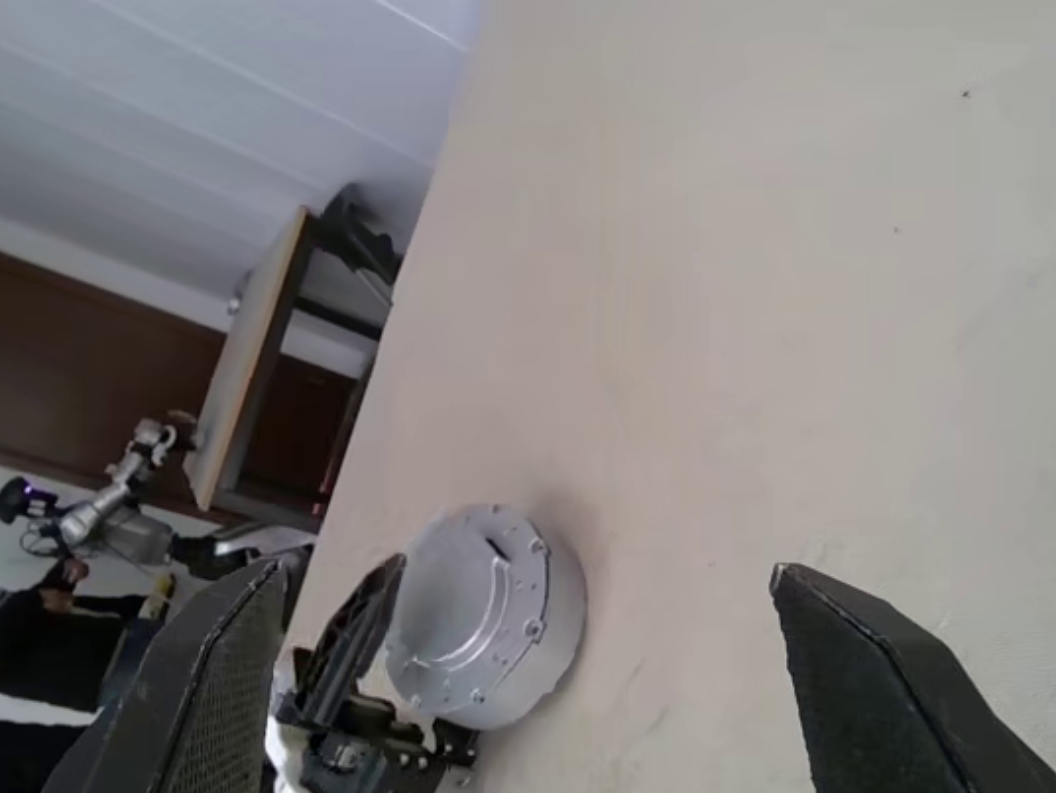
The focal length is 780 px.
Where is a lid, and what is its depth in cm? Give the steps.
Location: (480, 612)
Edges: (460, 724), (517, 511)
Apparent size = √((517 - 460)² + (724 - 511)²) = 220 px
Actual size ≈ 8.6 cm
Distance from the camera = focal length × actual size / apparent size = 780 × 8.6 / 220 = 30.5 cm
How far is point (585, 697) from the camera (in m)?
0.280
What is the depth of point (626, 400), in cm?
31.5
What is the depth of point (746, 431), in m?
0.248
